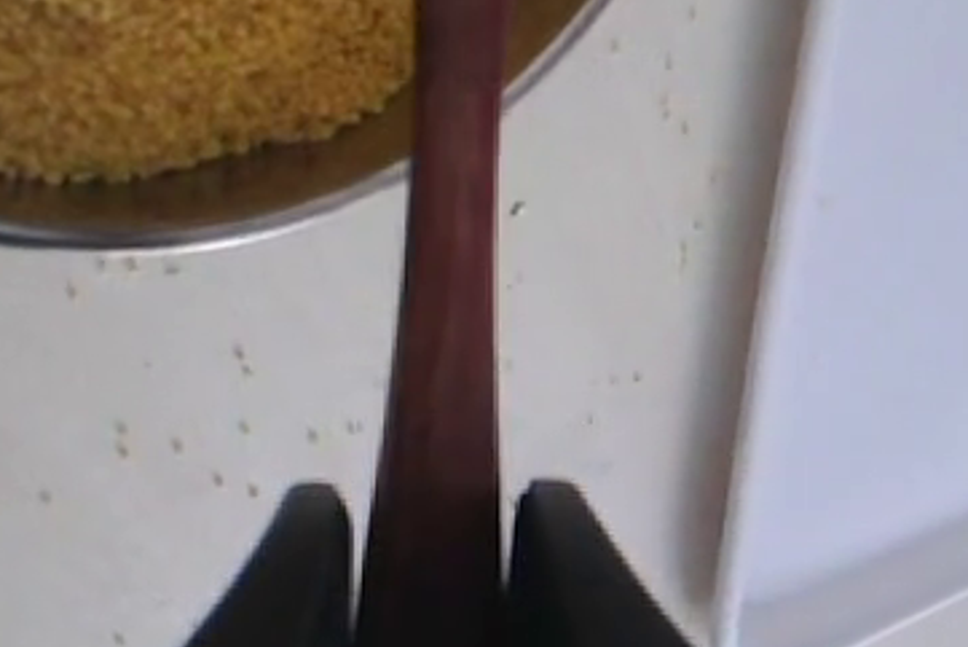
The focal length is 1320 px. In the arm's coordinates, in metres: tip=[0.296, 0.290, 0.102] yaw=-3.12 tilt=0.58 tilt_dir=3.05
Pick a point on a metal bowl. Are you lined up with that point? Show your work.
Metal bowl: pixel (272, 189)
Where the gripper would land: (39, 182)
Error right in the picture ≈ 0.009 m
Error up in the picture ≈ 0.019 m
Picture right, in the arm's axes = (cos(yaw), sin(yaw)) = (cos(-3.12), sin(-3.12)) = (-1.000, -0.022)
Picture up, in the arm's axes = (-sin(yaw), cos(yaw)) = (0.022, -1.000)
Move = error right × picture right + error up × picture up = 0.009 × (-1.000, -0.022) + 0.019 × (0.022, -1.000) = (-0.009, -0.019) m
Goal = tip + move = (0.296, 0.290) + (-0.009, -0.019) = (0.287, 0.271) m
Length of the move = √((-0.009)² + (-0.019)²) = 0.021 m
Lined up (within 0.02 m)? 0.021 ≥ 0.02, so no
